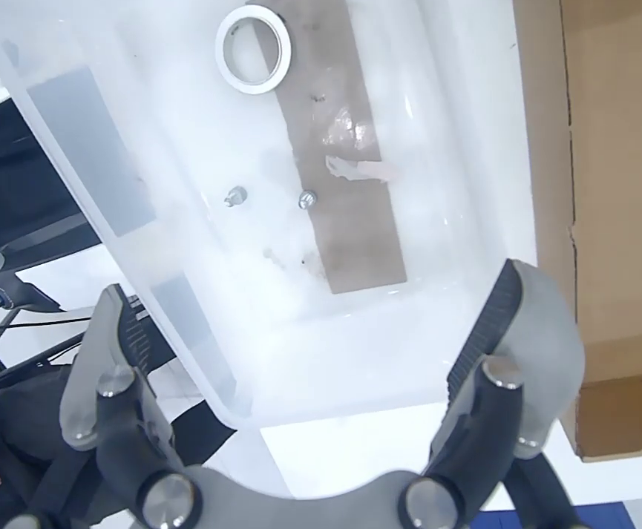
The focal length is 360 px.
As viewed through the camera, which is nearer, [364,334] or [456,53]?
[456,53]

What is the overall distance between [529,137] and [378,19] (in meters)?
0.12

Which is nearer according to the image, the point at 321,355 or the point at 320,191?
the point at 320,191

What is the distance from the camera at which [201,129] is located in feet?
0.82

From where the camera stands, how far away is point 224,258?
296 mm

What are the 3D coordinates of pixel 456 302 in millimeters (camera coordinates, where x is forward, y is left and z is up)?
(292, -111, -29)

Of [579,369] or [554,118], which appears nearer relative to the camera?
[579,369]

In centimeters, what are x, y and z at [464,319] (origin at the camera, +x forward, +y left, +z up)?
(29.8, -11.9, -4.3)

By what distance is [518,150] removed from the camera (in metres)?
0.24

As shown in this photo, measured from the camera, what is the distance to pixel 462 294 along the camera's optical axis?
11.37 inches

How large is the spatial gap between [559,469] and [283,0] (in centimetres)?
47.2

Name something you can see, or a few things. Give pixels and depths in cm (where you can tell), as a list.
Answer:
- white ring [253,50]
- brown strip [345,110]: 23.8 cm
- clear bin [55,74]

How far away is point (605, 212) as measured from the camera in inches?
9.65

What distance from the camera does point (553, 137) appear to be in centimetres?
19.5

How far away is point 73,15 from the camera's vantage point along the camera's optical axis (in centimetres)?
19.8

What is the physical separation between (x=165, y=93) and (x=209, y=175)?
6.4 centimetres

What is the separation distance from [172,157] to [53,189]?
0.58m

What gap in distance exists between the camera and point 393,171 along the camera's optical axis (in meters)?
0.25
